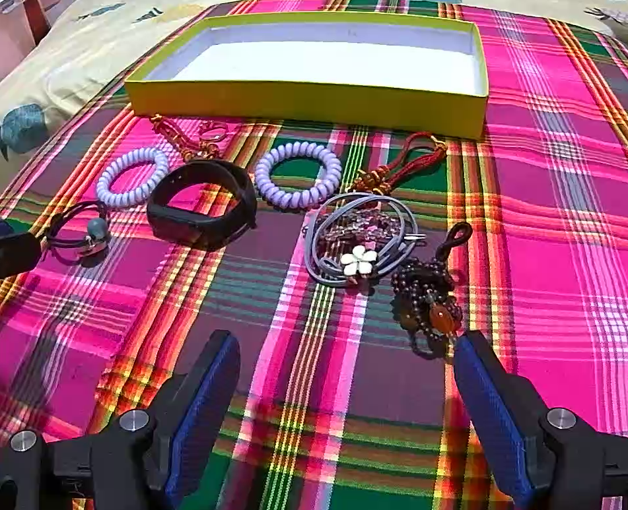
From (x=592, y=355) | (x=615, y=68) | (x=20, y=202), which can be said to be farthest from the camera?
(x=615, y=68)

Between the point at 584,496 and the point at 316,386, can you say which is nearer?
the point at 584,496

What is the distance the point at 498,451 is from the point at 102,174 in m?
0.277

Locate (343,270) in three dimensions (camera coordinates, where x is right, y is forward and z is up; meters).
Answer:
(0.013, 0.185, -0.007)

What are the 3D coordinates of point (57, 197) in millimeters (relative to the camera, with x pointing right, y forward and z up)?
(-191, 257, 40)

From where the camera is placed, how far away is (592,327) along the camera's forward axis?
0.157 m

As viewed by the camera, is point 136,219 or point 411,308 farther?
point 136,219

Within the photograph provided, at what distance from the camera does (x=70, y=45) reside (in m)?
0.696

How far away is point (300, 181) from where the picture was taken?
23.8cm

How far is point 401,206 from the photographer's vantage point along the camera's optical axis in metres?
0.204

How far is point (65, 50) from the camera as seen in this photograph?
0.679 meters

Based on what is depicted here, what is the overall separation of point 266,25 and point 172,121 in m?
0.173

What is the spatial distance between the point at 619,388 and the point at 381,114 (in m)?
0.213

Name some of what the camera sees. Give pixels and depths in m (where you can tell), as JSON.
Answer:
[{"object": "dark bead string", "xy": [428, 304]}, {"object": "plaid cloth", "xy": [577, 202], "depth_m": 0.207}, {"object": "red knotted cord", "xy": [405, 165]}]

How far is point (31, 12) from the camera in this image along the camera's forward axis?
96.6 centimetres

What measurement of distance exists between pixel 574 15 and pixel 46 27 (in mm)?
1670

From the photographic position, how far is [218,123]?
0.928 feet

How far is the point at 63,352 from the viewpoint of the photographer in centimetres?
17.5
